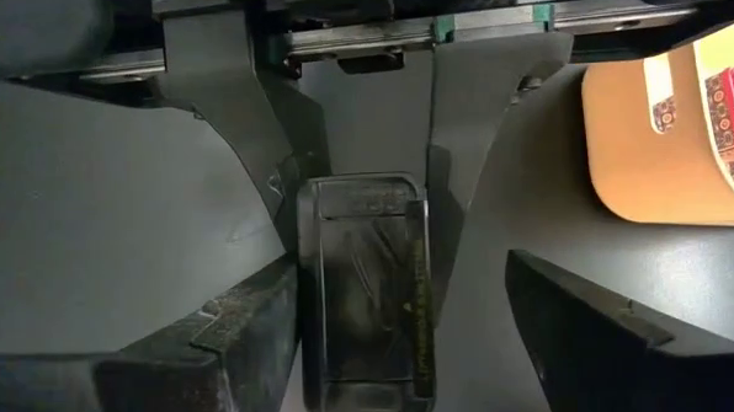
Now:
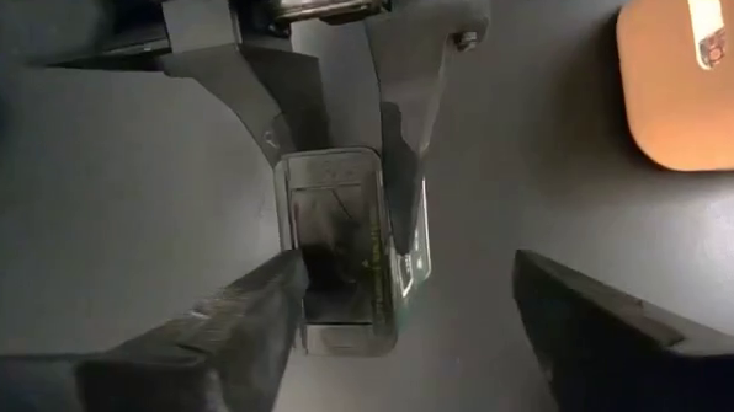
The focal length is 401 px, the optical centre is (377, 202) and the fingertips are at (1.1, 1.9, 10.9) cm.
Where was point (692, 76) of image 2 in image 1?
[647, 138]
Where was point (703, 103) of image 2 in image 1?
[656, 163]
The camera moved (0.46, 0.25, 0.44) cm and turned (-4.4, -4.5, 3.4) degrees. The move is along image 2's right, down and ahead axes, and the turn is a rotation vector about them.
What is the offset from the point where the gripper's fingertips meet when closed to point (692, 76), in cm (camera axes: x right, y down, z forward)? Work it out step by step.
Same point in image 1: (647, 138)
Lens distortion: small
With the camera's turn undone = (647, 138) rotated by (4.4, 4.5, -3.4) degrees = (695, 83)
Shift in y = 83 - 76 = 7 px, too small to triangulate
Depth ~ 24.7 cm
Right of the camera ~ 19.8 cm
Down from the camera ~ -7.9 cm
From the fingertips = (right, down, depth) - fingertips = (19.8, -7.9, 24.7) - (1.1, 1.9, 10.9) = (18.7, -9.8, 13.8) cm
Would closing now pinch that exact spot? no
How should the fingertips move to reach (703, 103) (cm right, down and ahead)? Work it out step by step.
Same point in image 1: (656, 163)
Lens distortion: small
With the camera's turn undone = (656, 163) rotated by (4.4, 4.5, -3.4) degrees = (706, 109)
Shift in y = 109 - 103 = 6 px, too small to triangulate
Depth ~ 24.1 cm
Right of the camera ~ 20.0 cm
Down from the camera ~ -6.0 cm
From the fingertips = (right, down, depth) - fingertips = (20.0, -6.0, 24.1) - (1.1, 1.9, 10.9) = (18.9, -7.9, 13.2) cm
Would closing now pinch that exact spot? no
